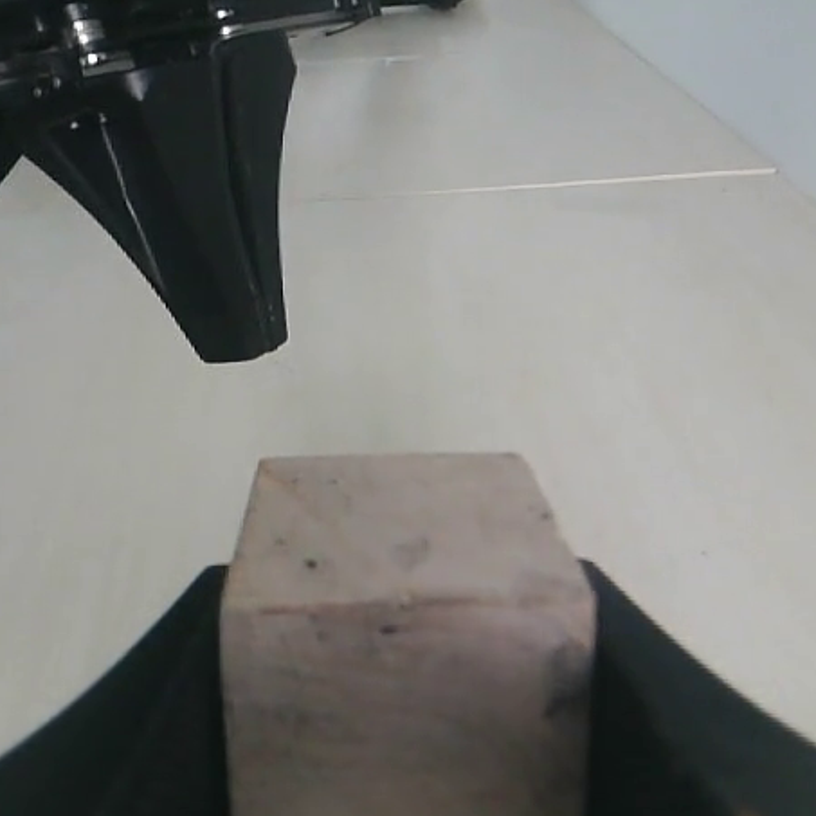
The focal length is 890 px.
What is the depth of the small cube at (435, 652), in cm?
9.1
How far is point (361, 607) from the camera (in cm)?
8.6
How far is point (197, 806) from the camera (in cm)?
6.6
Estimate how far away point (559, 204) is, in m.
0.744
